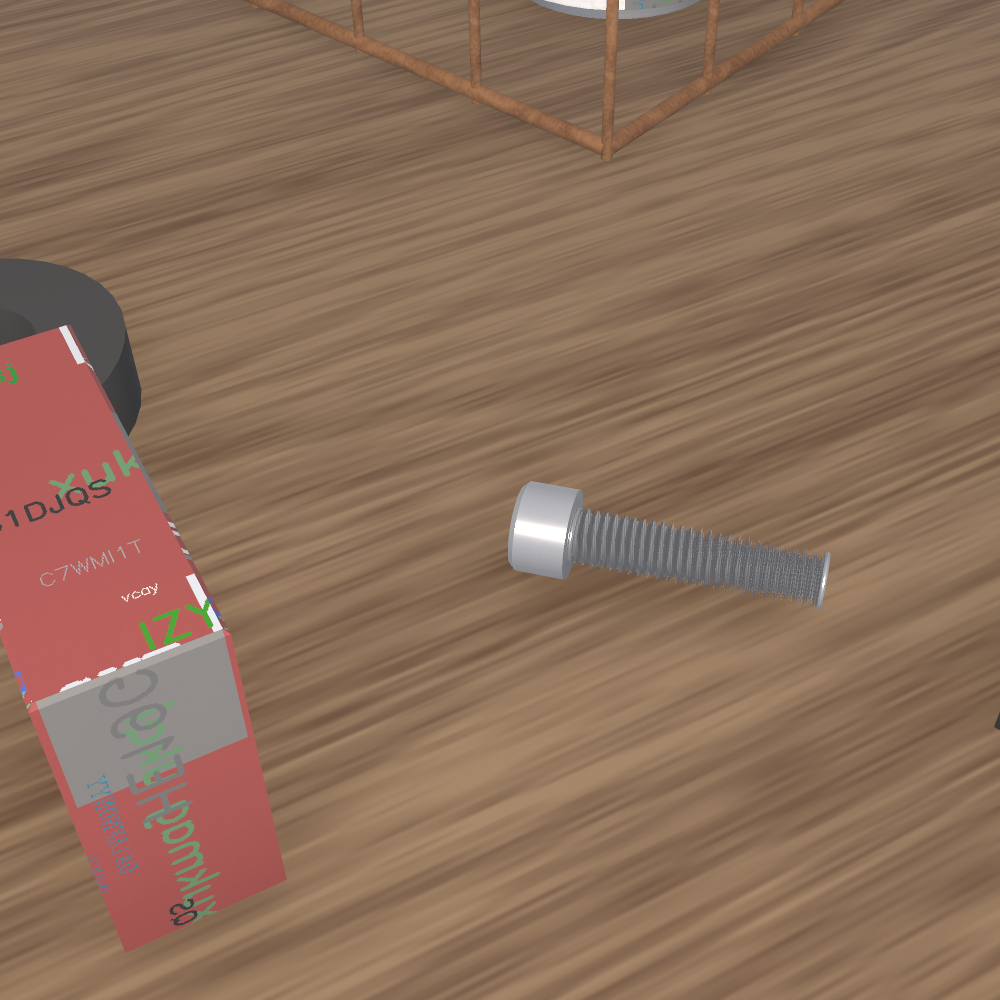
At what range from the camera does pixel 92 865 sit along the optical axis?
8.67 inches

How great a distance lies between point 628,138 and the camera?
16.25 inches

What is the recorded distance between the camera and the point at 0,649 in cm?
28.7

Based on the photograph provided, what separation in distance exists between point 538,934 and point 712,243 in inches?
8.07

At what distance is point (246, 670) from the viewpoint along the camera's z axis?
28.2 cm

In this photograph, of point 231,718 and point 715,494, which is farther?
point 715,494

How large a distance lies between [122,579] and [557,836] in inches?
3.63

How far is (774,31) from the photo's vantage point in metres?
0.453

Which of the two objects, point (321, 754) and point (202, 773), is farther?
point (321, 754)

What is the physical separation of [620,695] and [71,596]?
4.40 inches

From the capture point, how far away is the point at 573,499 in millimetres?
288

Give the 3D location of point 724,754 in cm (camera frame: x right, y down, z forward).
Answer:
(4.1, 4.7, 26.6)

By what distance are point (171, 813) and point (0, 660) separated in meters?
0.081

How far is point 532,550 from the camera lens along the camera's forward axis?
287mm

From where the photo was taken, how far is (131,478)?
8.83 inches

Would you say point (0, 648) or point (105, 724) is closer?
point (105, 724)

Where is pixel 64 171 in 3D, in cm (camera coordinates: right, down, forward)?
(-12.4, -9.4, 41.3)
